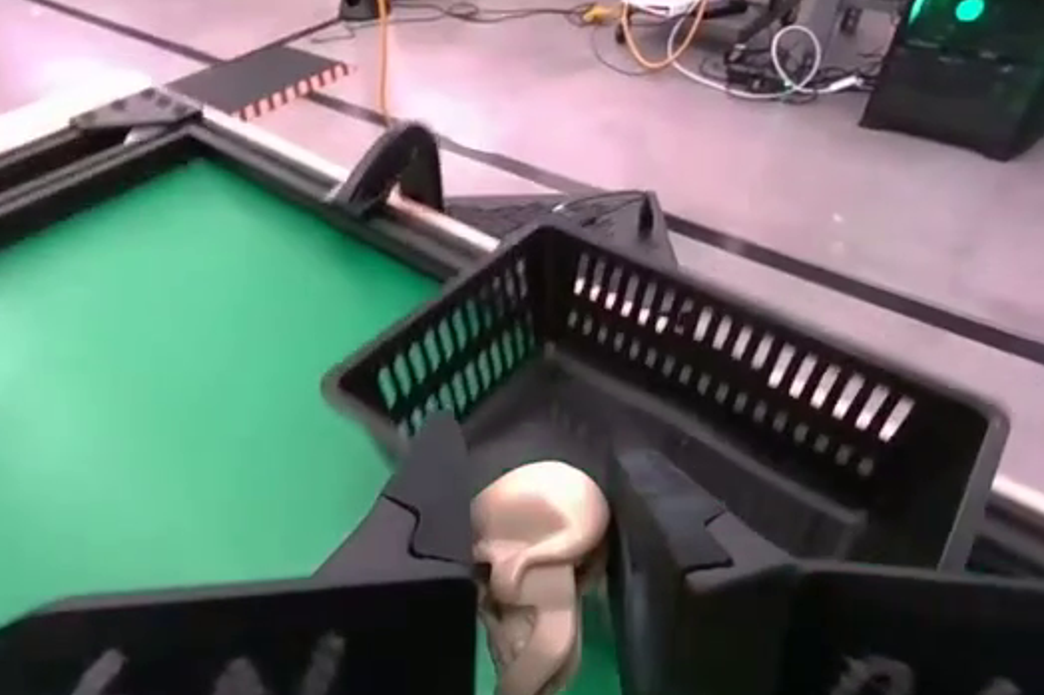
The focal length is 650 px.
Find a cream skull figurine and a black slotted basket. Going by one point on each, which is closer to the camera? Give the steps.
Cream skull figurine: pixel (538, 514), depth ≈ 8.8 cm
Black slotted basket: pixel (582, 349), depth ≈ 25.1 cm
Depths: 8.8 < 25.1
Answer: cream skull figurine
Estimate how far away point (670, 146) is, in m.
1.821
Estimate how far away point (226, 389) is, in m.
0.267
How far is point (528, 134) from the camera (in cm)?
191.6
